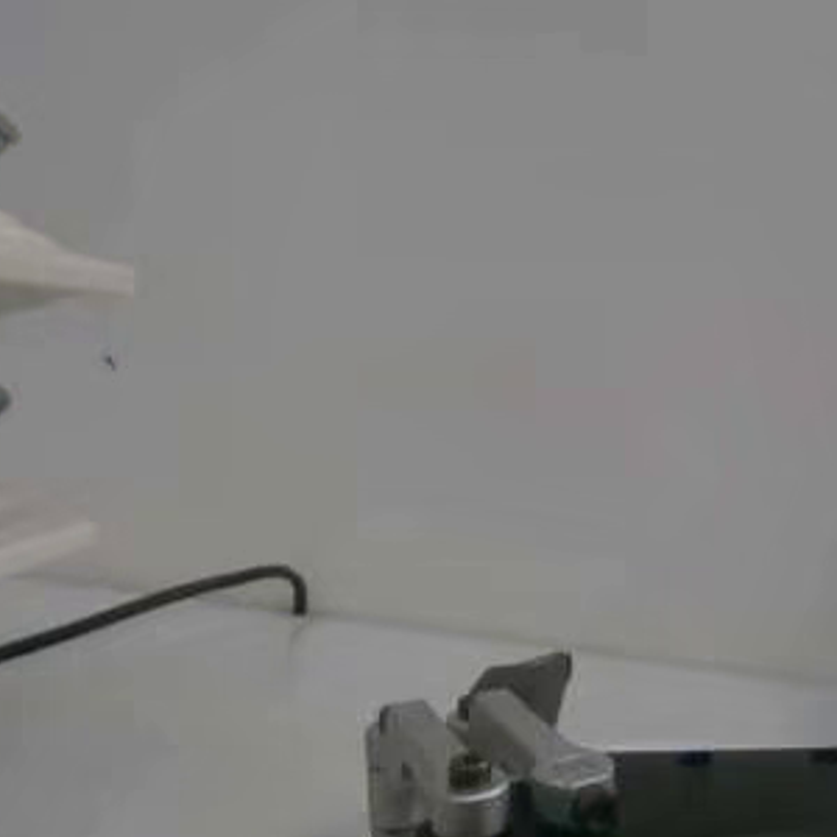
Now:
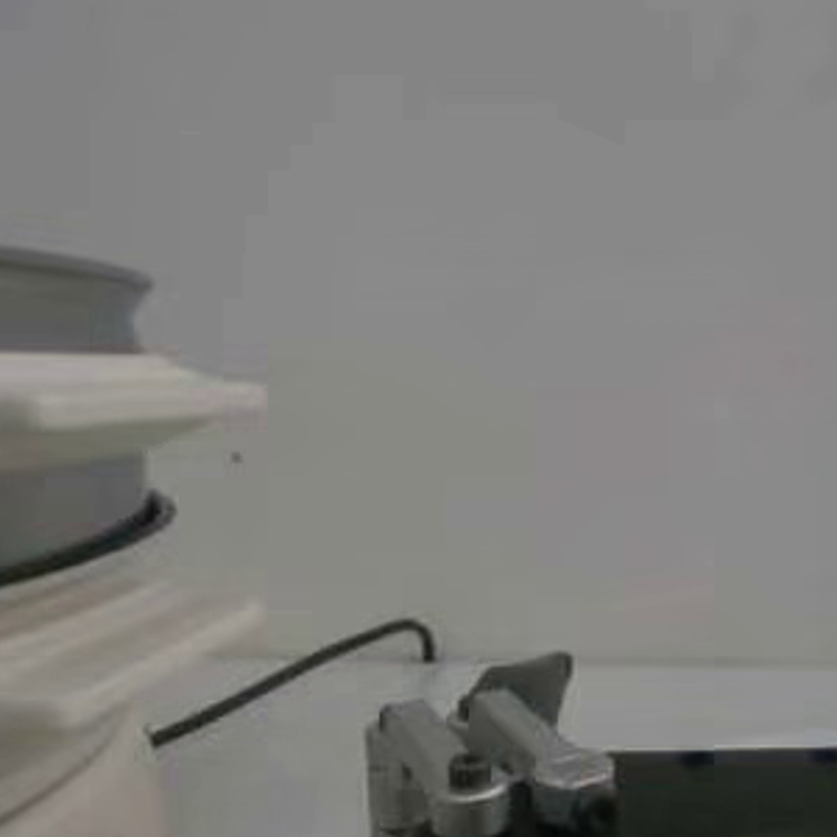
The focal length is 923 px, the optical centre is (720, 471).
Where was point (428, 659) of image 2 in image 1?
[298, 612]
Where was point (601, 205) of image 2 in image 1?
[555, 154]
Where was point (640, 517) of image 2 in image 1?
[549, 491]
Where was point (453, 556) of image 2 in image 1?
[340, 505]
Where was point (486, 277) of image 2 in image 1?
[420, 211]
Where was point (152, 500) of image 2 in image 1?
out of view
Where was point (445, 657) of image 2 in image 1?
[317, 611]
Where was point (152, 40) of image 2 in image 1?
out of view
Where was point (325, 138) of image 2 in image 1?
[260, 27]
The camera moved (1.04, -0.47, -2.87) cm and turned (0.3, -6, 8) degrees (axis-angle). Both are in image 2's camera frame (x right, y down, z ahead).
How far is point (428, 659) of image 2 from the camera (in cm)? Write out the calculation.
In image 1: (298, 612)
Lens distortion: small
Without the rotation = (298, 612) rotated by (-0.3, 6, -8) degrees = (432, 660)
Parallax in x = 432 - 428 = 4 px, too small to triangulate
Depth ≈ 59.5 cm
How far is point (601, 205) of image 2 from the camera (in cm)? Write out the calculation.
In image 1: (555, 154)
Lens distortion: small
Without the rotation = (555, 154) rotated by (-0.3, 6, -8) degrees = (612, 183)
Parallax in y = 183 - 205 = -22 px
Pixels from centre = 183 - 471 = -288 px
Depth = (focal length * move down - pixels from centre * move ahead) / parallax = (923 * (-0.47) - (-288) * (-2.87)) / (-22) = (-433.81 - 826.56) / (-22) = -1260.37 / (-22) = 57.3 cm
